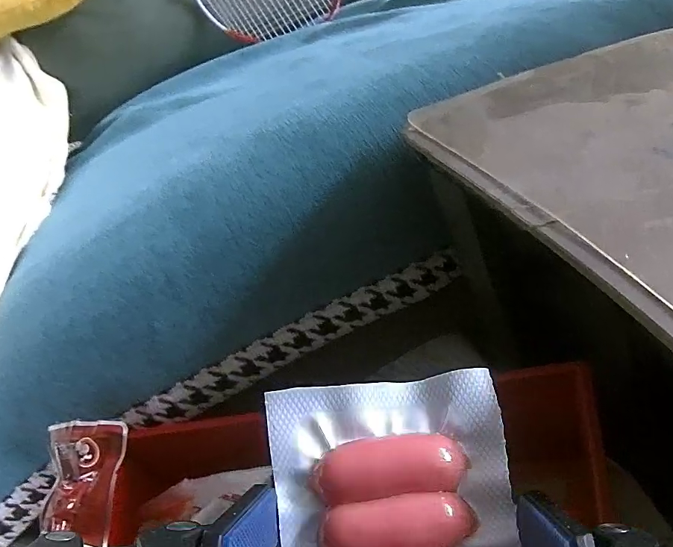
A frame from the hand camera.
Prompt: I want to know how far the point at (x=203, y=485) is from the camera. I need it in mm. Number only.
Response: 279

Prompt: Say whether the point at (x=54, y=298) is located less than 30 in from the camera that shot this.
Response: yes

